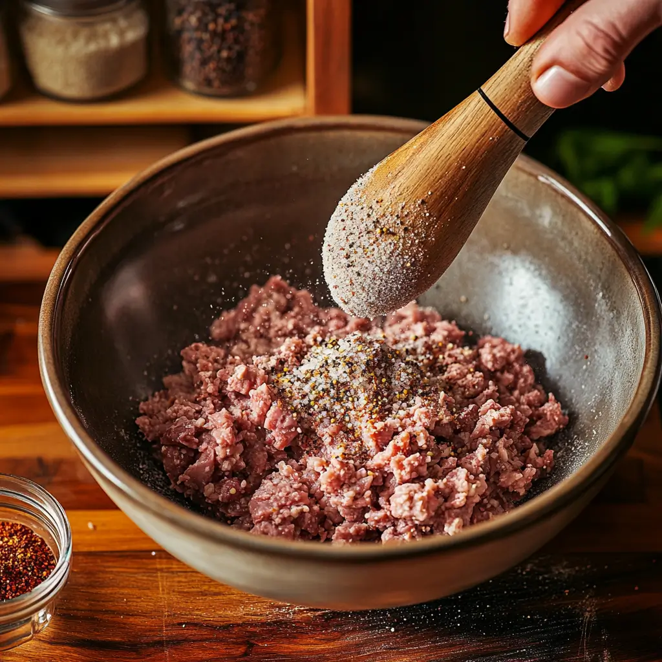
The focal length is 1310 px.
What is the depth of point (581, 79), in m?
0.457
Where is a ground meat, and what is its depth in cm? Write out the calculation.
Pixel: (348, 422)
Edge pixels: (139, 409), (560, 429)
Apparent size = √((560 − 139)² + (429 − 409)²) = 421 px
True size ≈ 16.7 cm
Depth = focal length × true size / apparent size = 1310 × 16.7 / 421 = 52.0 cm
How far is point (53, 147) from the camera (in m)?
0.720
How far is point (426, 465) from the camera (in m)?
0.497
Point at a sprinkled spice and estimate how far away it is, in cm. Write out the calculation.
Pixel: (353, 387)
Edge pixels: (283, 399), (434, 375)
Apparent size = √((434 − 283)² + (399 − 375)²) = 153 px
True size ≈ 6.1 cm
Depth = focal length × true size / apparent size = 1310 × 6.1 / 153 = 52.2 cm
